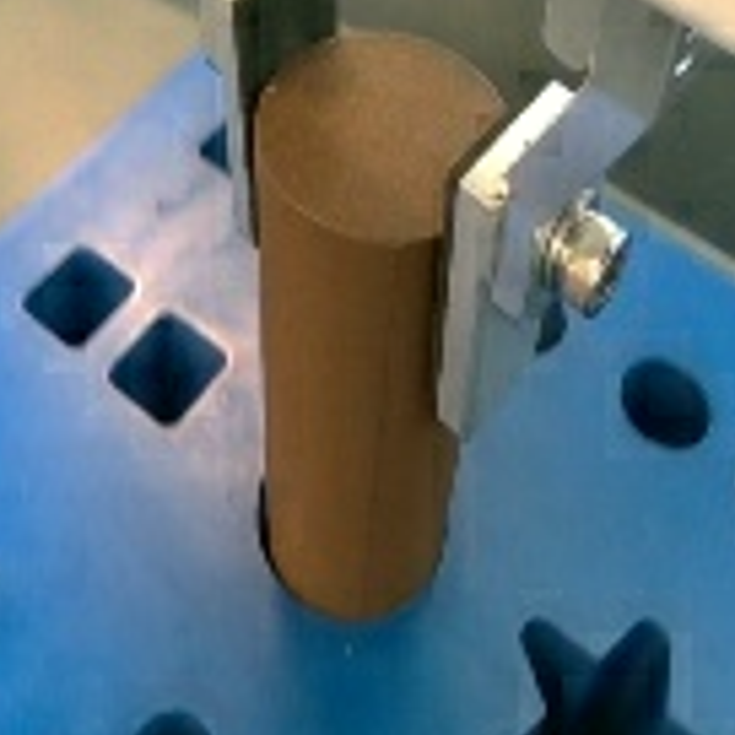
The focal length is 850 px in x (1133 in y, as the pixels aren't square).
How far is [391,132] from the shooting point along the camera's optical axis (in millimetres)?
125

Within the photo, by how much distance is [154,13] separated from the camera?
36.3 centimetres

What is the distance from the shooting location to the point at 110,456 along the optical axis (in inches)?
7.58

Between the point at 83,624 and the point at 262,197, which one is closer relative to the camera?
the point at 262,197

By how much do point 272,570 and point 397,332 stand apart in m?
0.073

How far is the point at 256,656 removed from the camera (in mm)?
169

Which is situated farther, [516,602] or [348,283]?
[516,602]

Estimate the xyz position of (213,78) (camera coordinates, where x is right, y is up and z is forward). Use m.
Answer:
(-0.049, 0.068, 0.269)

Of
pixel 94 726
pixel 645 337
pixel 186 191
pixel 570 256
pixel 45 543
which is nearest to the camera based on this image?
pixel 570 256

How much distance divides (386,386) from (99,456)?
3.60 inches

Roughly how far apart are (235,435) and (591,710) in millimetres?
95

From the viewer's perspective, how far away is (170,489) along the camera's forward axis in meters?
0.189

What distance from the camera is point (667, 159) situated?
31.2 centimetres

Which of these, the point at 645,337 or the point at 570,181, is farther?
the point at 645,337

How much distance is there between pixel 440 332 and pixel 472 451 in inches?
3.16

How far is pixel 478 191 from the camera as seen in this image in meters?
0.106

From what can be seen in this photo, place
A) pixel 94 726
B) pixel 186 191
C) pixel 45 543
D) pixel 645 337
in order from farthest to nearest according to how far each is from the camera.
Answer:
1. pixel 186 191
2. pixel 645 337
3. pixel 45 543
4. pixel 94 726

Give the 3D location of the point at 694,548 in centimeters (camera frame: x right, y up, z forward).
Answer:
(7.3, -3.0, 18.8)

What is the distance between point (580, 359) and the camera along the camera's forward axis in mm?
216

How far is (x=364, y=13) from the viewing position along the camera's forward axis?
1.172 feet

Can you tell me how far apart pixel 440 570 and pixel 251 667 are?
1.72 inches

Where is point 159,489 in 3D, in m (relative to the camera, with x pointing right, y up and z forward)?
(-0.047, -0.021, 0.189)

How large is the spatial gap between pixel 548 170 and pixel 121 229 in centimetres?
15.3
